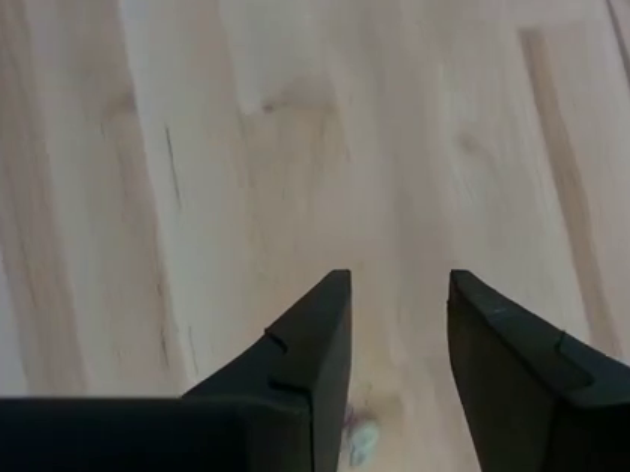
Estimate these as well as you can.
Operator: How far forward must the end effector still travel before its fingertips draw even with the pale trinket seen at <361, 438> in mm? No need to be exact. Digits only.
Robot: 67
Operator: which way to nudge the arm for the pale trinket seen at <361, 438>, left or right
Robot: left
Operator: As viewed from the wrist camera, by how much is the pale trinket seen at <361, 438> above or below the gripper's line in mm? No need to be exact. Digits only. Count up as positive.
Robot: -107
